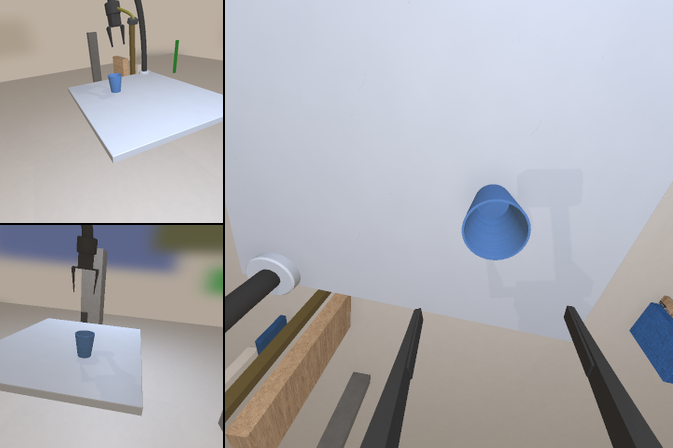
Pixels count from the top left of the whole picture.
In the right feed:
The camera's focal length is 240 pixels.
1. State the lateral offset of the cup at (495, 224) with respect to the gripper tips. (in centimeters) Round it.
Right by 3 cm.
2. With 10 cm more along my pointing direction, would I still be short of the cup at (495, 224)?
Yes.
